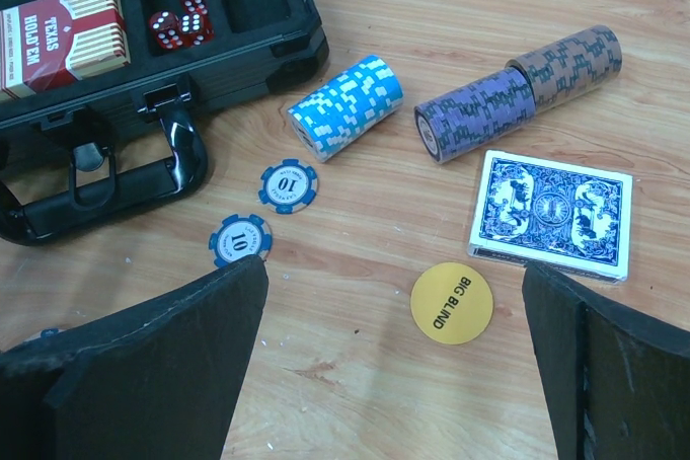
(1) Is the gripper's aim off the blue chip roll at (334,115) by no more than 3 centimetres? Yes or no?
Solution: no
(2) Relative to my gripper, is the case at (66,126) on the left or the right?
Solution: Left, as far as I can tell.
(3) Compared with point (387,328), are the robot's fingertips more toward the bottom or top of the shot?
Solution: The robot's fingertips are closer to the top edge than point (387,328).
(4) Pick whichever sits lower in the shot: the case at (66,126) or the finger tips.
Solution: In the shot, the finger tips appear lower than the case at (66,126).
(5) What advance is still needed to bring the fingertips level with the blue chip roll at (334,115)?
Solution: 137 millimetres ahead.
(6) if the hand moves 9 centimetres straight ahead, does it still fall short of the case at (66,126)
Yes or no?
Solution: yes
